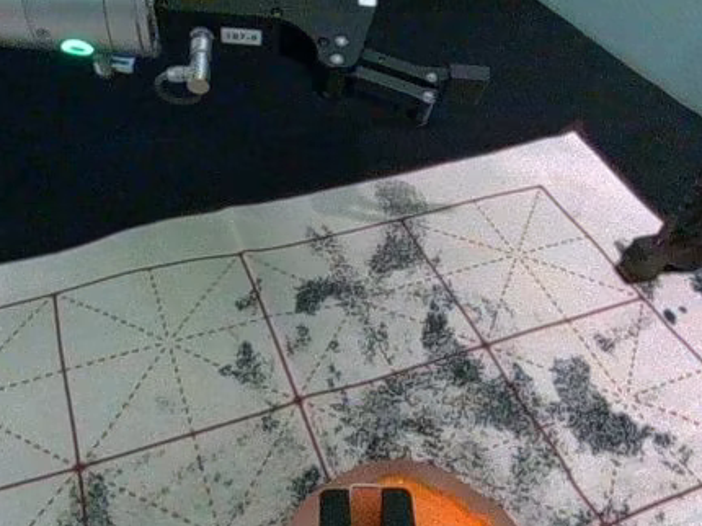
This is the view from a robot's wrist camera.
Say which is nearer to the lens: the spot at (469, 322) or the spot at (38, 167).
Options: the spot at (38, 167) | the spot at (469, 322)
the spot at (469, 322)
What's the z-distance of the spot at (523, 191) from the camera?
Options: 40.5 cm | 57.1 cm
40.5 cm
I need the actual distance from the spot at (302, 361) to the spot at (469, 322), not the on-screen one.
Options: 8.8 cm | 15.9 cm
8.8 cm
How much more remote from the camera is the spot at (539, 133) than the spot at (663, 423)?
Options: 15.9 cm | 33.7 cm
15.9 cm
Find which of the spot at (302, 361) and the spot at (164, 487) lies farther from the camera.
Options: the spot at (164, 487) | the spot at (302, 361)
the spot at (302, 361)
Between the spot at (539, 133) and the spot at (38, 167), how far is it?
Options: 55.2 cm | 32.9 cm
32.9 cm
